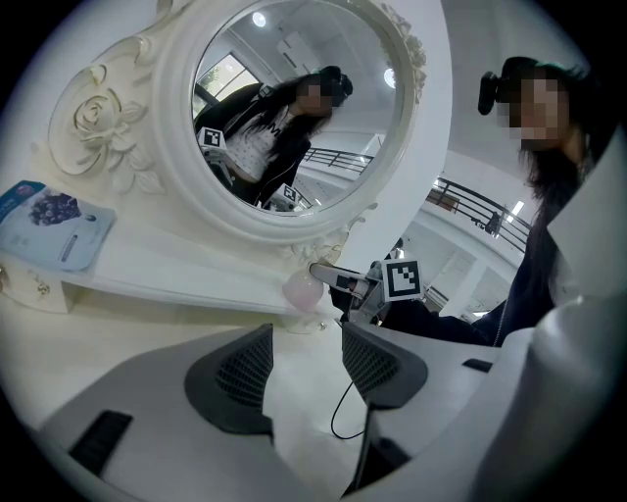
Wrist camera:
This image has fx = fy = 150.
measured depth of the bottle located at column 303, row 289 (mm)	270
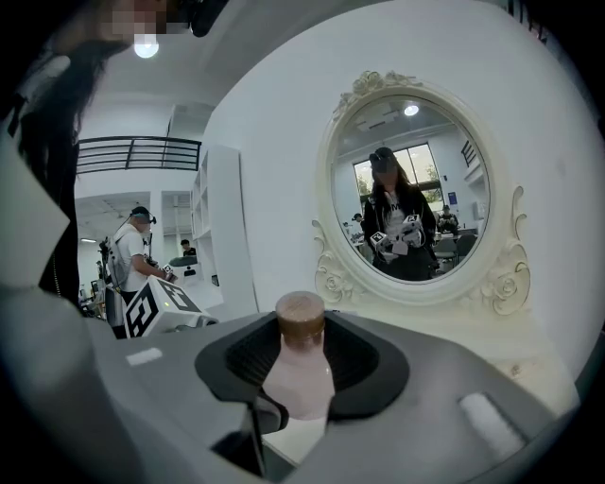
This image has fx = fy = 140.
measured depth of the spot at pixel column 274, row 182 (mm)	725
